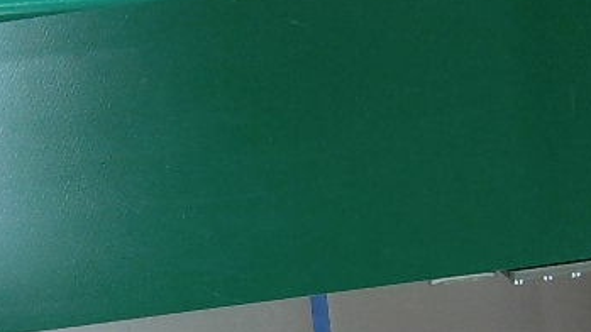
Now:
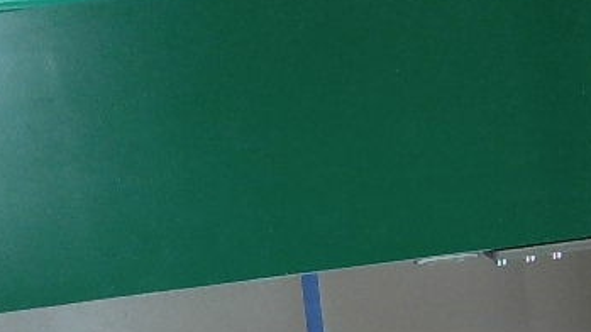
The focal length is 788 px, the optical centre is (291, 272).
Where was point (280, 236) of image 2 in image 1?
[289, 256]
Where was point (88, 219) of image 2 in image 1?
[90, 239]
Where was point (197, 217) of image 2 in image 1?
[203, 237]
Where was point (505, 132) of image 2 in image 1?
[525, 148]
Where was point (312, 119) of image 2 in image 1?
[323, 134]
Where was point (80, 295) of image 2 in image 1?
[82, 317]
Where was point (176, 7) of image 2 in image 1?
[180, 17]
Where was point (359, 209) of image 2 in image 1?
[372, 227]
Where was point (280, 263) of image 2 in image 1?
[290, 284]
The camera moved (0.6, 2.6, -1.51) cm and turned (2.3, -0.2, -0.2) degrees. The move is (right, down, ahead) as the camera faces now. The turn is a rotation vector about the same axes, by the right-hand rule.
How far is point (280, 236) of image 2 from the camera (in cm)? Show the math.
In image 1: (289, 256)
Lens distortion: small
With the camera's turn undone = (289, 256) rotated by (-2.3, 0.2, 0.2) degrees = (292, 288)
Disparity in y = 288 - 236 = 52 px
Pixels from centre = 288 - 272 = 16 px
Depth = (focal length * move down - pixels from centre * move ahead) / disparity = (788 * 2.6 - 16 * (-1.51)) / 52 = (2048.8 - (-24.16)) / 52 = 2072.96 / 52 = 39.9 cm
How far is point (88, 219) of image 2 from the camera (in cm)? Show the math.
In image 1: (90, 239)
Lens distortion: small
With the camera's turn undone = (90, 239) rotated by (-2.3, 0.2, 0.2) degrees = (93, 270)
Disparity in y = 270 - 219 = 51 px
Pixels from centre = 270 - 272 = -2 px
Depth = (focal length * move down - pixels from centre * move ahead) / disparity = (788 * 2.6 - (-2) * (-1.51)) / 51 = (2048.8 - 3.02) / 51 = 2045.78 / 51 = 40.1 cm
